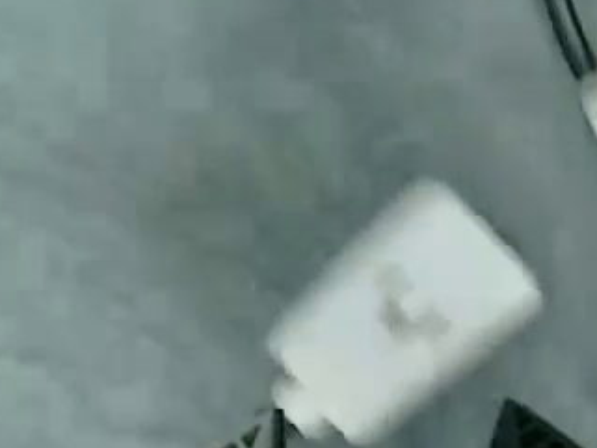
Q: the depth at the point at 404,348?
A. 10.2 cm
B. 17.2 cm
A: B
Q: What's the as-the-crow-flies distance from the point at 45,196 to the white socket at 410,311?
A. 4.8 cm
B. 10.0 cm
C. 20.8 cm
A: B
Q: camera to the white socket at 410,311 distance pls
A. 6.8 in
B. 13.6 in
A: A
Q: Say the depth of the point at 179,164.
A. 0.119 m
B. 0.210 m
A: B
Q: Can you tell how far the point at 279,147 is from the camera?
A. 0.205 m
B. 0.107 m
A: A
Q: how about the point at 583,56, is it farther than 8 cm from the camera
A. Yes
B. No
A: A
